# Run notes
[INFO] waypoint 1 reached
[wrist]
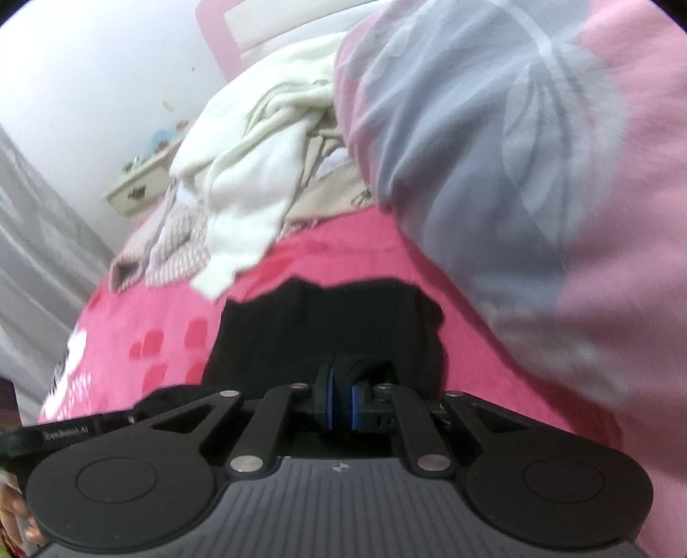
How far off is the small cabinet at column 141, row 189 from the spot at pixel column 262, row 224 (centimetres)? Just about 104.7 centimetres.
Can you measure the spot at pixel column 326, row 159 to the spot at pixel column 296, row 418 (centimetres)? My estimate is 36.2 centimetres.
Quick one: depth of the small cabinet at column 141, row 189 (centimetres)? Around 107.5 centimetres.
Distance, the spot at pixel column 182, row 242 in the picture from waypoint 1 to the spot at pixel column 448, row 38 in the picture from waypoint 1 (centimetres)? My estimate is 48.0 centimetres.
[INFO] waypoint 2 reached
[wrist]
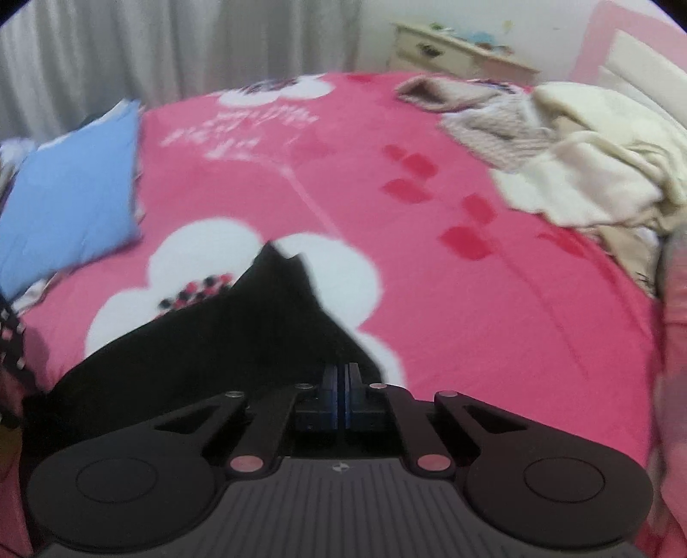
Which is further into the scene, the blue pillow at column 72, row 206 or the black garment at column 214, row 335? The blue pillow is the more distant one.
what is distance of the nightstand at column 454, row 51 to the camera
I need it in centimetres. Looks like 89.0 centimetres.
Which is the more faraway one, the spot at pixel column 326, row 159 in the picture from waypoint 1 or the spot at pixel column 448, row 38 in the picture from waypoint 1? That's the spot at pixel column 326, row 159 in the picture from waypoint 1.
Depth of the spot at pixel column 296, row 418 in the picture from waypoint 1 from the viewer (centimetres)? Maybe 8.8 centimetres.
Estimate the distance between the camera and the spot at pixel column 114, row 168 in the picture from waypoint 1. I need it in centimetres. It's about 114.8 centimetres away.
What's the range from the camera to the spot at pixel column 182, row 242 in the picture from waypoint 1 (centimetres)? Around 46.3 centimetres.
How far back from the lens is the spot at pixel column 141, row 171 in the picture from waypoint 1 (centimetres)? About 100.4 centimetres.
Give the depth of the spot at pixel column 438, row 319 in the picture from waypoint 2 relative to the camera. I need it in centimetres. Roughly 23.0 centimetres.
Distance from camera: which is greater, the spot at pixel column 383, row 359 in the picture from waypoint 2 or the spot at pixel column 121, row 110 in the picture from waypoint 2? the spot at pixel column 121, row 110 in the picture from waypoint 2
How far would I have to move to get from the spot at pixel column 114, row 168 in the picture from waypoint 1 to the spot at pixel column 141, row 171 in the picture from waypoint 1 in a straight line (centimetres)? That's roughly 34.7 centimetres.
